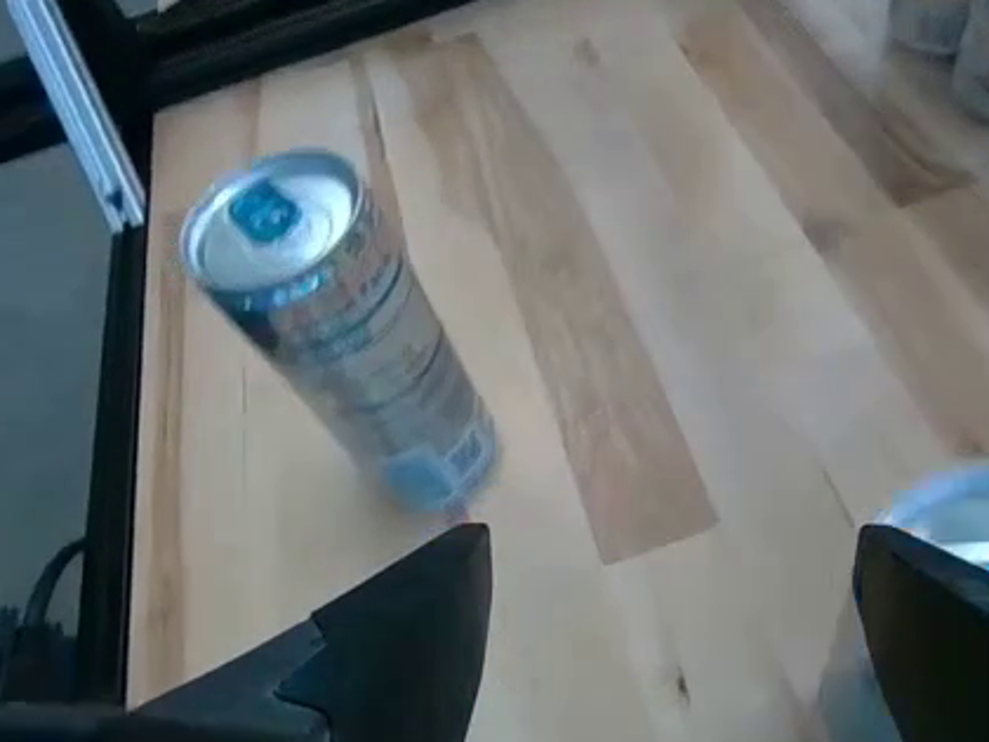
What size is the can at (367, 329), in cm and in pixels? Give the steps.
True size ~ 13.5 cm
Endpoints: (229, 174), (491, 468)
Apparent size = sqrt((491 - 229)**2 + (468 - 174)**2) = 394 px
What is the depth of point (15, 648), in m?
0.26
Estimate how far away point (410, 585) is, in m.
0.08
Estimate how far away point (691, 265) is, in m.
0.35
